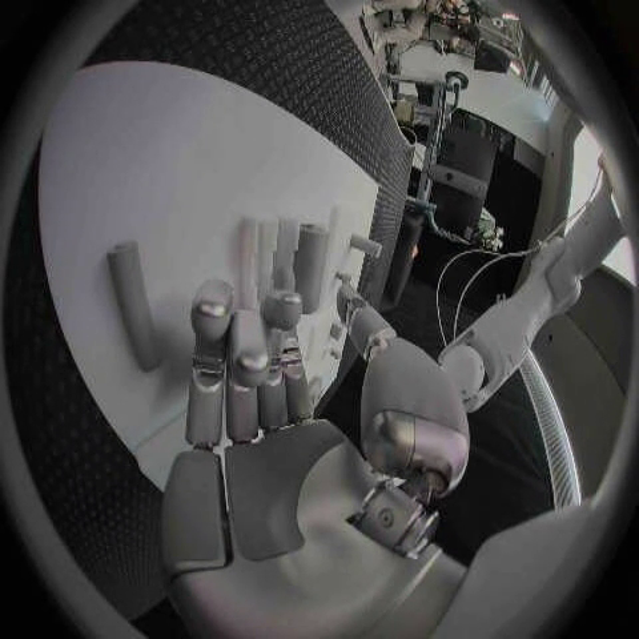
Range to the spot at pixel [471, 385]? 221 mm.
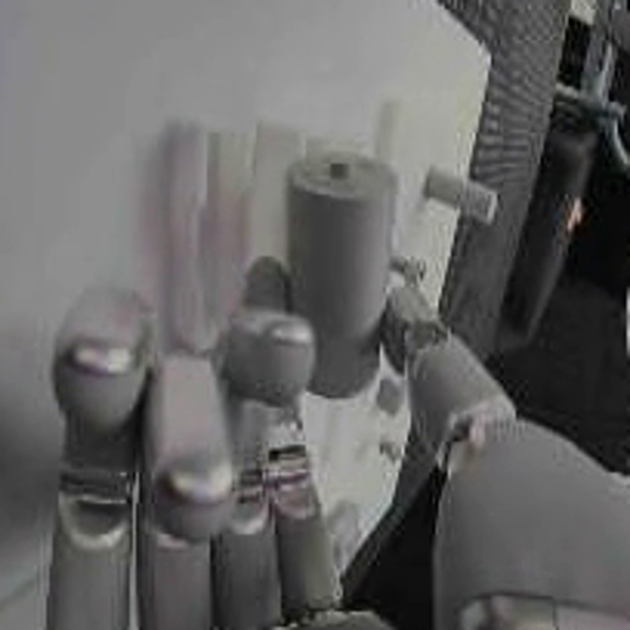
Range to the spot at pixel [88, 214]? 97 mm.
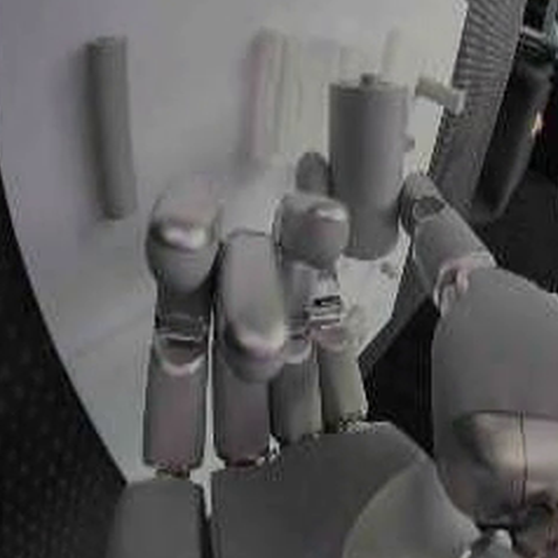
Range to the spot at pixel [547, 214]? 1660 mm.
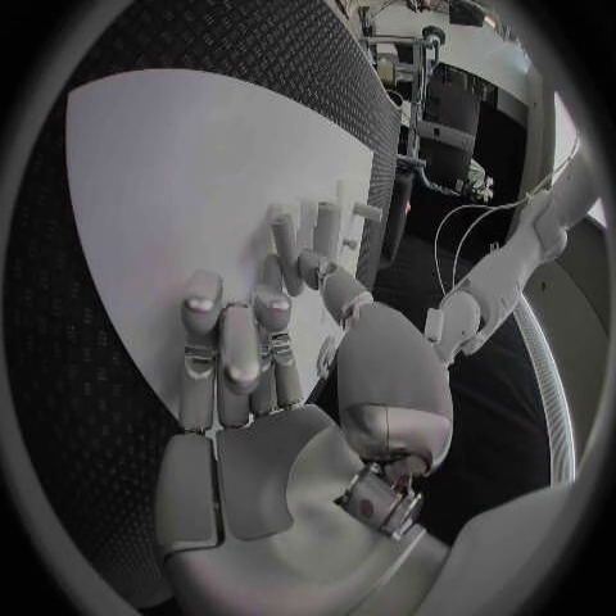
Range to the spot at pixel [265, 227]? 119 mm.
